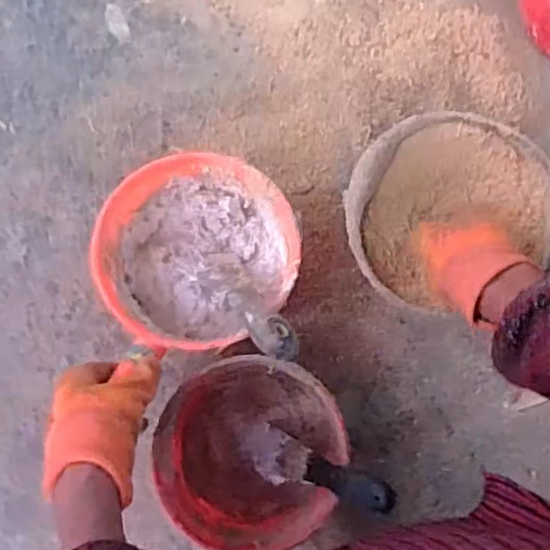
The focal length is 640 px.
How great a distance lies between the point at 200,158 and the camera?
648 millimetres

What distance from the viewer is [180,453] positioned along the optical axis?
0.673 m

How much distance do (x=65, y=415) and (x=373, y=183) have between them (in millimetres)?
344

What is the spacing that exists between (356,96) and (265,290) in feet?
0.847

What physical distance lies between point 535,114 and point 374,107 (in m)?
0.189

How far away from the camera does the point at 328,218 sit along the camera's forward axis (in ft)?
2.358

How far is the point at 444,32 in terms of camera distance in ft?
2.434

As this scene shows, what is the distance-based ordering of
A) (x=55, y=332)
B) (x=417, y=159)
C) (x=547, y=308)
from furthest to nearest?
(x=55, y=332), (x=417, y=159), (x=547, y=308)

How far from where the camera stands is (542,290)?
0.448 m

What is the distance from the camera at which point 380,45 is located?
74.5 cm

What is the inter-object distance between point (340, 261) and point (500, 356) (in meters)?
0.263

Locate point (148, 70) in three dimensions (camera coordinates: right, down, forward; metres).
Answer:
(-0.145, -0.237, 0.760)

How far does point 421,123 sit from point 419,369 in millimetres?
266

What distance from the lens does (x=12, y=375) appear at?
720 millimetres

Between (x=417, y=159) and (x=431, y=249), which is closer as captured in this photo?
(x=431, y=249)

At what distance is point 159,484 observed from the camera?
0.607 metres

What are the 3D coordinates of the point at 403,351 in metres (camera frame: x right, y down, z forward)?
(0.144, 0.085, 0.697)

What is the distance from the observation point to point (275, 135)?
740mm

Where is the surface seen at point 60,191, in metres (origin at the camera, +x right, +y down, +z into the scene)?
(-0.241, -0.094, 0.747)

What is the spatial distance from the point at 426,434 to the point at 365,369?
9.8 centimetres

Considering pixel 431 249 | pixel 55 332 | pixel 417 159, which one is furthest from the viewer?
pixel 55 332

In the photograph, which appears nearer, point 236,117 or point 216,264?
point 216,264

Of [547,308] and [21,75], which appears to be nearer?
[547,308]
